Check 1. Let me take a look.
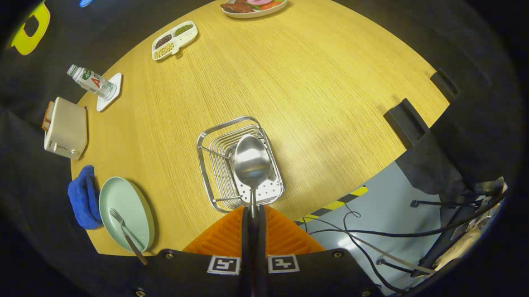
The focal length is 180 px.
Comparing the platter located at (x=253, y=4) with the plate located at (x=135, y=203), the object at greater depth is the platter.
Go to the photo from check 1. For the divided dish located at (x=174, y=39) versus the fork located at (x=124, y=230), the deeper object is the divided dish.
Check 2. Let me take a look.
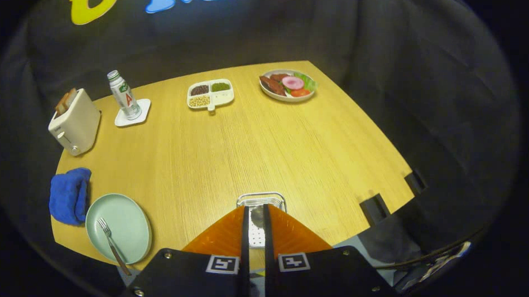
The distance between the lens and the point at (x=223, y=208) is 34.4 cm.
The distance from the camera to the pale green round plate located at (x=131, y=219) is 29.3 cm.
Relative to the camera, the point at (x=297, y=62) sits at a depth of 78.8 cm.
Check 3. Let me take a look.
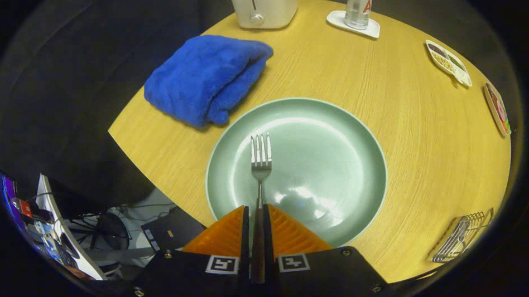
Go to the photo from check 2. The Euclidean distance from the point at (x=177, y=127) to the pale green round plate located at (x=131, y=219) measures 32.7 cm.
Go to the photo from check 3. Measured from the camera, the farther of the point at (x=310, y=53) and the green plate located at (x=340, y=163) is the point at (x=310, y=53).
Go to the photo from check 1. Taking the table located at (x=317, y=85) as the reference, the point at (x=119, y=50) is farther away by 18.0 cm.
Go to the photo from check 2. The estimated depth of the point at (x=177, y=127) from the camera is 49.5 cm.
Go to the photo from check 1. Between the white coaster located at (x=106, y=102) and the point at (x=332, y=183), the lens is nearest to the point at (x=332, y=183).
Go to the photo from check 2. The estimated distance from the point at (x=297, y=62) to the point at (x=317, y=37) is 18.3 cm.
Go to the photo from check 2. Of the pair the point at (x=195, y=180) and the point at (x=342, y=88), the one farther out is the point at (x=342, y=88).
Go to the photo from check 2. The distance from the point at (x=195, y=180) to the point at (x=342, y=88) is 82.1 cm.
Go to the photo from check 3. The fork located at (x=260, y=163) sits 21.4 cm from the camera.
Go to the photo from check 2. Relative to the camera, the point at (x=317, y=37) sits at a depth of 67.3 cm.
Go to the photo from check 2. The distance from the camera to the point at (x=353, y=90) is 75.8 cm.
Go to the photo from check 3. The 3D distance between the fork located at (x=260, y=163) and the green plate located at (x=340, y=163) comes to 9.5 cm.
